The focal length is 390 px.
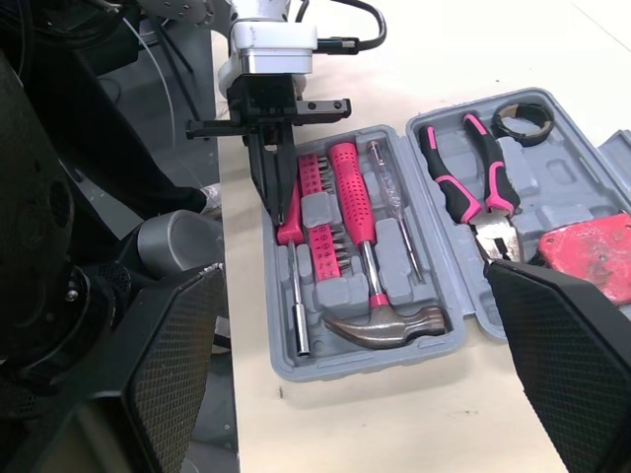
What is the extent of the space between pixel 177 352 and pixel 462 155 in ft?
0.94

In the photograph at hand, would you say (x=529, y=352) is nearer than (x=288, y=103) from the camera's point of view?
Yes

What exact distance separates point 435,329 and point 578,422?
17.0 centimetres

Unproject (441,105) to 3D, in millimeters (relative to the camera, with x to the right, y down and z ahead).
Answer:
(116, -122, 358)

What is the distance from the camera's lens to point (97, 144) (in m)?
0.83

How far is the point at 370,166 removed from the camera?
0.32 m

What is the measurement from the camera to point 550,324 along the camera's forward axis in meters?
0.07

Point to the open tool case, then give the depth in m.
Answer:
(335, 363), 0.232 m

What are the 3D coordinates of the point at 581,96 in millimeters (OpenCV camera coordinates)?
(230, -122, 331)

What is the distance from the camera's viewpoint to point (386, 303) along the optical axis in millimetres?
247

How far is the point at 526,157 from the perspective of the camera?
0.961 feet

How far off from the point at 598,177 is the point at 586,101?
10.5 cm

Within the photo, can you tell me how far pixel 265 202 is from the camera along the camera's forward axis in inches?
11.19

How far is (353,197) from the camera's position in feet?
0.96

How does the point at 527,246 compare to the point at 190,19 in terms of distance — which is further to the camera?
the point at 190,19

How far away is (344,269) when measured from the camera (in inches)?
10.69

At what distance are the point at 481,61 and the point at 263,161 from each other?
25.7 centimetres
